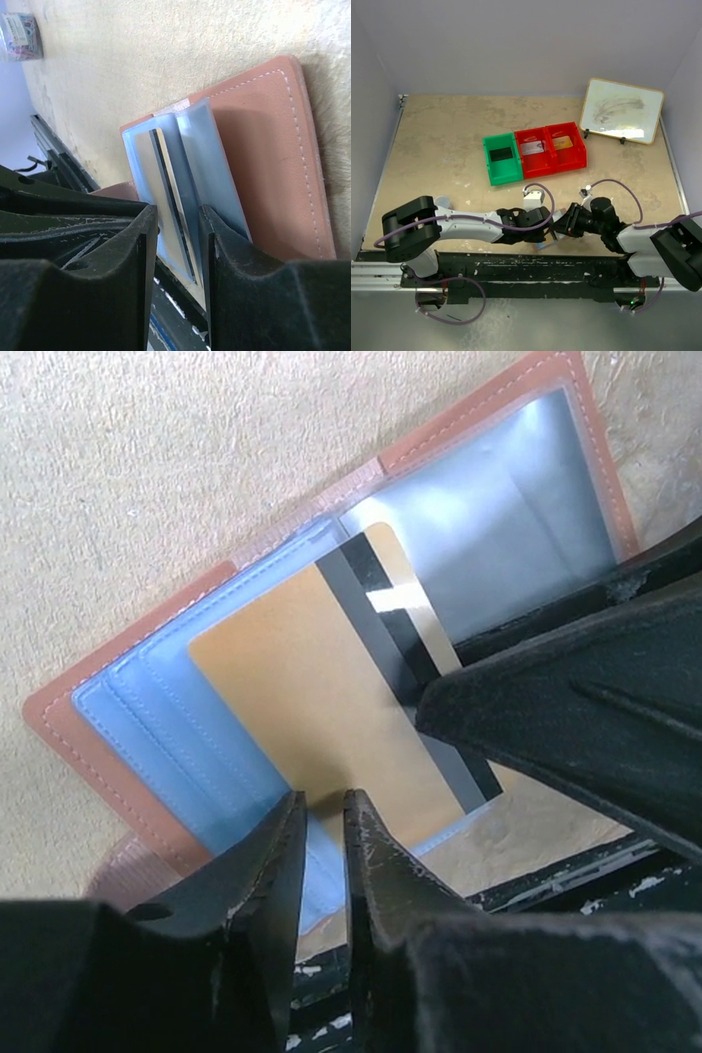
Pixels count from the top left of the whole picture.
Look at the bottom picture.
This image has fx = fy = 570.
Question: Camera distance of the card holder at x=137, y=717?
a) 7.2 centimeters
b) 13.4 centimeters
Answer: b

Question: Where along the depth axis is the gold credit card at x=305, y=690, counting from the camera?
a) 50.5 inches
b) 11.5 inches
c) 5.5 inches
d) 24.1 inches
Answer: c

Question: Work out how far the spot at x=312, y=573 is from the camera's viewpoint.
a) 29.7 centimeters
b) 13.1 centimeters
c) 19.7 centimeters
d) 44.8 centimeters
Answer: b

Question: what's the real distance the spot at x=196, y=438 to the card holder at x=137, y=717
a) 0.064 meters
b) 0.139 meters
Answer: a

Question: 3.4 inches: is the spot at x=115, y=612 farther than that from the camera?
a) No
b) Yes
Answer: b

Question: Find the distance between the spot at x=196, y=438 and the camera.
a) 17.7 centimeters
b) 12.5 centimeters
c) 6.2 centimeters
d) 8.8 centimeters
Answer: b

